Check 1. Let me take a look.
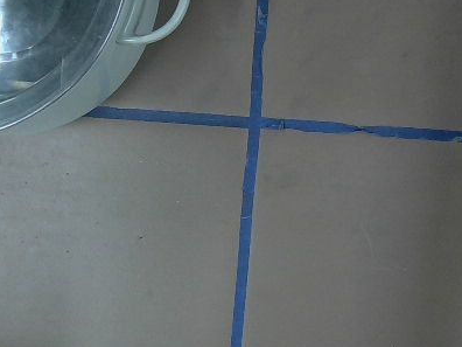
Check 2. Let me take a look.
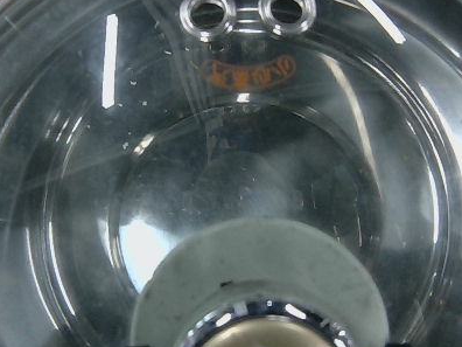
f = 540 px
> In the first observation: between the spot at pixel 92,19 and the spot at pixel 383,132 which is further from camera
The spot at pixel 383,132.
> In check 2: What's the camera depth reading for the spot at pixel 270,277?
13.5 centimeters.
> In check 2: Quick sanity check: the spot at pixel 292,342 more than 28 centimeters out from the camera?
Nope.
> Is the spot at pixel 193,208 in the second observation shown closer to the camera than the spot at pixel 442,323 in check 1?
Yep.
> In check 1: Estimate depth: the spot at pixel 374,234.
48.5 centimeters.
